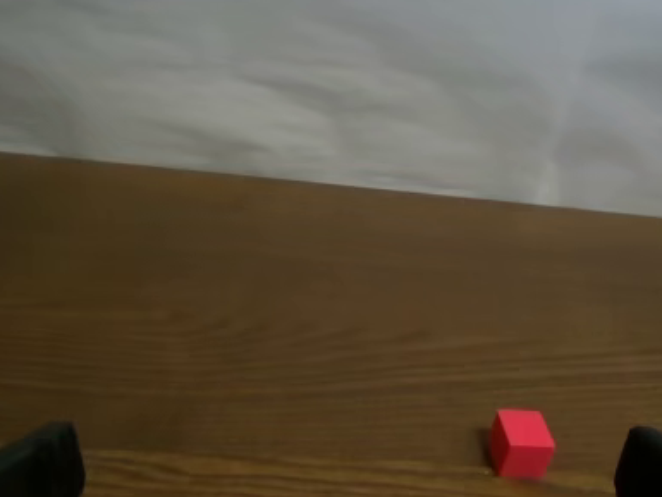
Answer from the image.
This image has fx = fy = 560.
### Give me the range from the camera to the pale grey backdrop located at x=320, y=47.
58.7 centimeters

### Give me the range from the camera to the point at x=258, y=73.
60.1 centimeters

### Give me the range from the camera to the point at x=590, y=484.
30.9 centimeters

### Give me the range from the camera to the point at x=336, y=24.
57.6 centimeters

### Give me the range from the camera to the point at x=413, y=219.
59.6 centimeters

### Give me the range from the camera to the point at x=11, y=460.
8.3 centimeters

